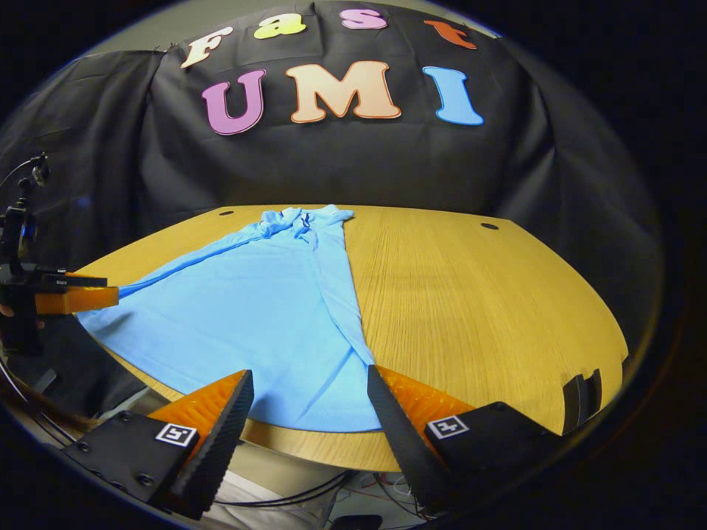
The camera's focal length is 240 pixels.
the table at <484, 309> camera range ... 255mm
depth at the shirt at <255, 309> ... 241mm
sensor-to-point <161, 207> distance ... 789mm
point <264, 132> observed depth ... 655mm
